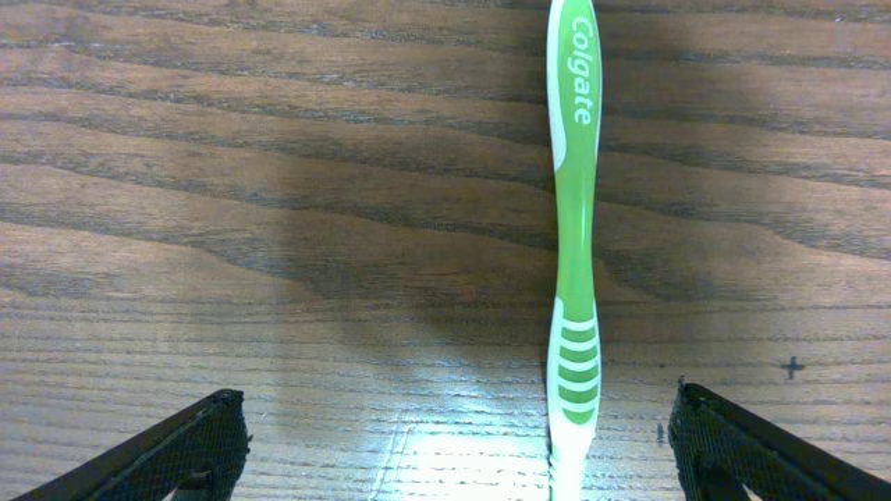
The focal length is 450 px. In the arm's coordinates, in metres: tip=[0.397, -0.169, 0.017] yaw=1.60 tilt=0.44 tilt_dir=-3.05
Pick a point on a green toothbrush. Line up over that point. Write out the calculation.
Green toothbrush: at (574, 39)
Where the gripper would land: (448, 375)
Error right in the image ≈ 0.029 m
Error up in the image ≈ 0.084 m
Image right, in the arm's axes = (cos(yaw), sin(yaw)) = (cos(1.60), sin(1.60)) = (-0.029, 1.000)
Image up, in the arm's axes = (-sin(yaw), cos(yaw)) = (-1.000, -0.029)
Move = error right × image right + error up × image up = 0.029 × (-0.029, 1.000) + 0.084 × (-1.000, -0.029) = (-0.085, 0.027) m
New position = tip + move = (0.397, -0.169) + (-0.085, 0.027) = (0.312, -0.142) m
Distance to move = √((-0.085)² + 0.027²) = 0.089 m
Lined up before moving (within 0.02 m)? 0.089 ≥ 0.02, so no
